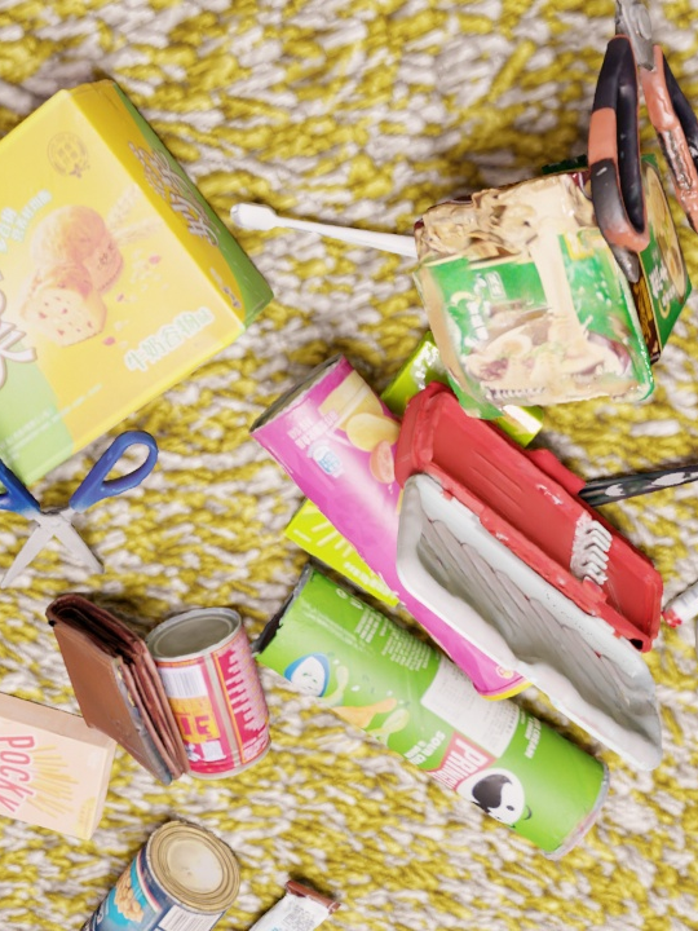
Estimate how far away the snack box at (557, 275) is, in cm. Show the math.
Opposite edges: (430, 326), (684, 263)
Actual size across the line of sight ~ 13.5 cm
Apparent size = sqrt((684 - 430)**2 + (326 - 263)**2) = 262 px
Focal length ~ 1190 px
Depth = focal length * actual size / apparent size = 1190 * 13.5 / 262 = 61.3 cm
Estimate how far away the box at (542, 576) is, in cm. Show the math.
Opposite edges: (427, 388), (654, 766)
Actual size across the line of sight ~ 23.8 cm
Apparent size = sqrt((654 - 427)**2 + (766 - 388)**2) = 441 px
Depth = focal length * actual size / apparent size = 1190 * 23.8 / 441 = 64.2 cm
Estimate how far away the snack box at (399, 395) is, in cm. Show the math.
Opposite edges: (531, 407), (388, 605)
Actual size across the line of sight ~ 14.8 cm
Apparent size = sqrt((531 - 388)**2 + (605 - 407)**2) = 244 px
Depth = focal length * actual size / apparent size = 1190 * 14.8 / 244 = 72.2 cm
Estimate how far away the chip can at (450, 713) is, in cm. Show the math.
Opposite edges: (279, 610), (593, 824)
Actual size across the line of sight ~ 24.1 cm
Apparent size = sqrt((593 - 279)**2 + (824 - 610)**2) = 380 px
Depth = focal length * actual size / apparent size = 1190 * 24.1 / 380 = 75.5 cm
